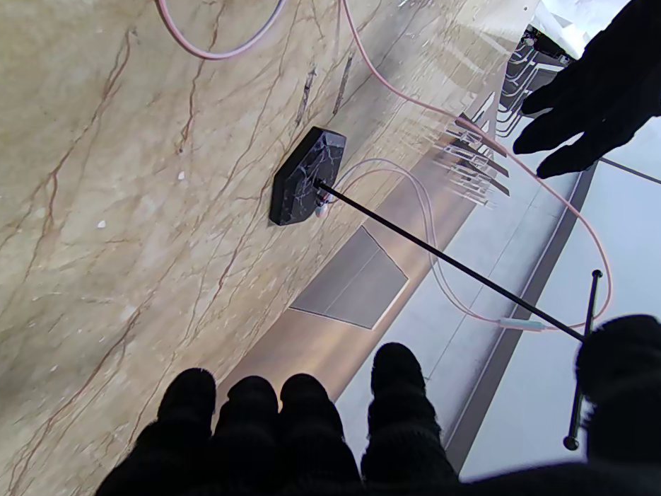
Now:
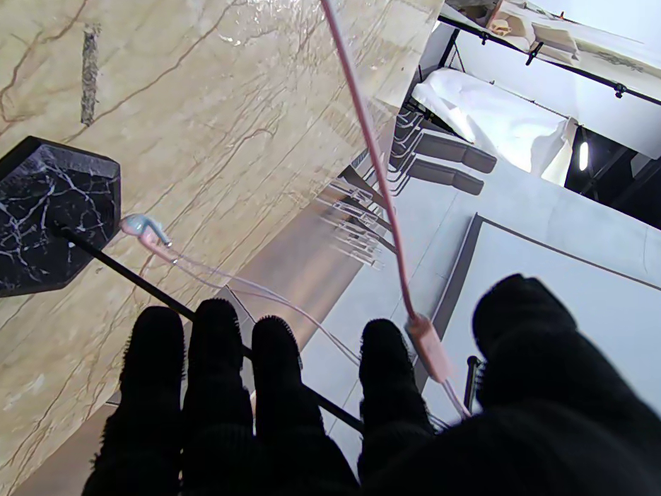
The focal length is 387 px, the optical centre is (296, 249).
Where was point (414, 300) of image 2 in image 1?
[526, 236]
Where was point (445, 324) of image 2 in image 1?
[554, 258]
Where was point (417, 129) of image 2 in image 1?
[531, 64]
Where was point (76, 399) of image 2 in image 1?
[281, 298]
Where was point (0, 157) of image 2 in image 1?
[300, 141]
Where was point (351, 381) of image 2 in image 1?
[468, 301]
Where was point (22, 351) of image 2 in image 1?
[274, 261]
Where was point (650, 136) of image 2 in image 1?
out of view
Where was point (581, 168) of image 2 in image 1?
out of view
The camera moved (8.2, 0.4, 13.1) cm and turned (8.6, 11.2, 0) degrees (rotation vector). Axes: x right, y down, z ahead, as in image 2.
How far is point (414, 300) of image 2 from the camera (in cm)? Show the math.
Match in image 1: (526, 236)
Lens distortion: small
With the camera's turn undone = (526, 236) rotated by (-8.6, -11.2, 0) degrees = (434, 293)
Parallax in x = 434 - 414 = 20 px
Pixels from centre = 434 - 296 = 138 px
Depth = (focal length · move right - pixels from centre · move ahead) / parallax = (387 · 8.2 - 138 · 13.1) / 20 = (3173.4 - 1807.8) / 20 = 1365.6 / 20 = 68.3 cm
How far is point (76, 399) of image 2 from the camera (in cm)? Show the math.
Match in image 1: (281, 298)
Lens distortion: small
With the camera's turn undone = (281, 298) rotated by (-8.6, -11.2, 0) degrees = (202, 361)
Parallax in x = 202 - 76 = 126 px
Pixels from centre = 202 - 296 = -94 px
Depth = (focal length · move right - pixels from centre · move ahead) / parallax = (387 · 8.2 - (-94) · 13.1) / 126 = (3173.4 - (-1231.4)) / 126 = 4404.8 / 126 = 35.0 cm
